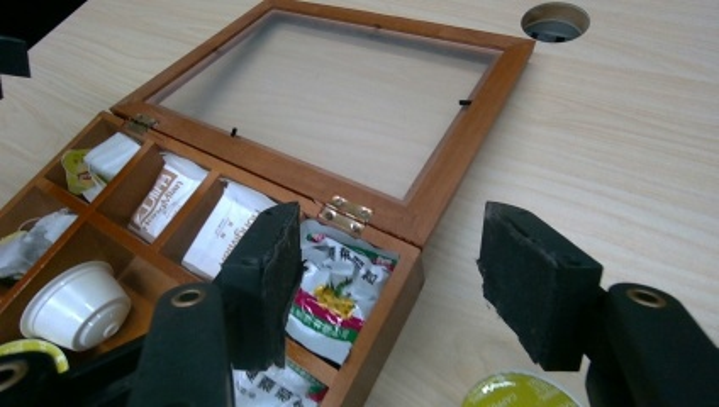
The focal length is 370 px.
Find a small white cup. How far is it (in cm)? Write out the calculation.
Position in the image: (75, 304)
Endpoints: (53, 280), (96, 345)
Apparent size = sqrt((96 - 53)**2 + (345 - 280)**2) = 78 px
Real size ~ 4.5 cm
Depth = focal length * real size / apparent size = 370 * 4.5 / 78 = 21.3 cm
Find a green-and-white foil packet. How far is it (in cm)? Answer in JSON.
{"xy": [334, 294], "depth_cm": 17.4}
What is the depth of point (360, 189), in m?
0.198
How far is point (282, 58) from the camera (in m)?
0.339
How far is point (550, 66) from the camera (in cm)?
27.3
